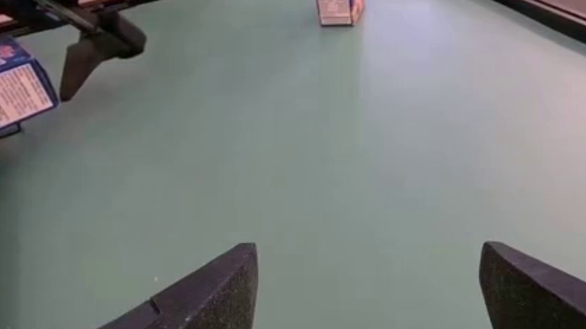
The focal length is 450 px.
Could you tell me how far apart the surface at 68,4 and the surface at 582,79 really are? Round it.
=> 47 cm
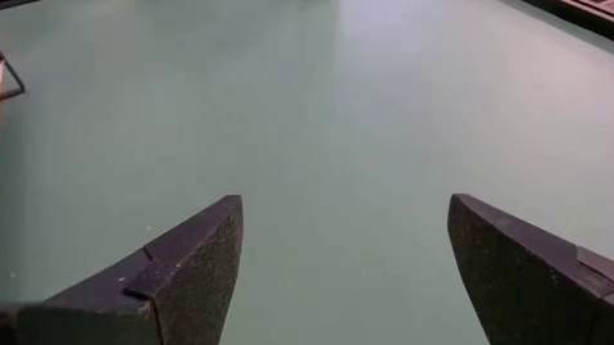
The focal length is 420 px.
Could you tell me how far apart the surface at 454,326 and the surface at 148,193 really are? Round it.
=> 23 cm
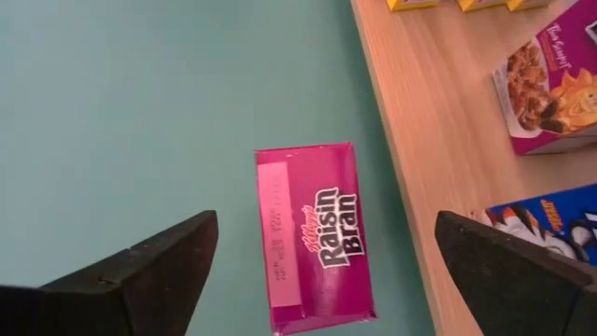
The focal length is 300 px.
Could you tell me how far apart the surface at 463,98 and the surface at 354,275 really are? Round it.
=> 19 cm
